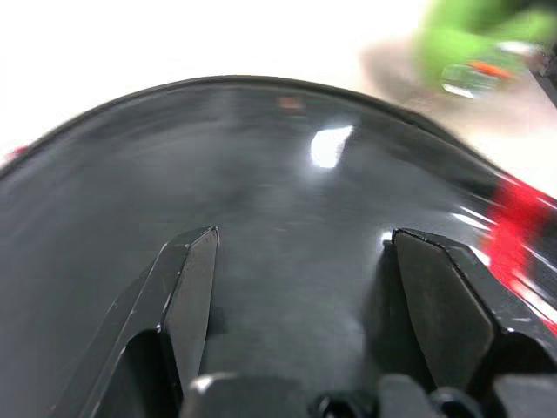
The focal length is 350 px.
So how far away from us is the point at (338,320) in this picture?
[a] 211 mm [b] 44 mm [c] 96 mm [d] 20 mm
c

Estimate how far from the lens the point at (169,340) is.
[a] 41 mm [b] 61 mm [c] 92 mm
b

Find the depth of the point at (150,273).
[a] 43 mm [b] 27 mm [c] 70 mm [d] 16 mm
c

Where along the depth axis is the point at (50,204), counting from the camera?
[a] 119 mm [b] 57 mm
a

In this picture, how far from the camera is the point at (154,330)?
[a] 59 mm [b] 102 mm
a

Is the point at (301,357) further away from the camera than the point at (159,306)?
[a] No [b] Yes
b

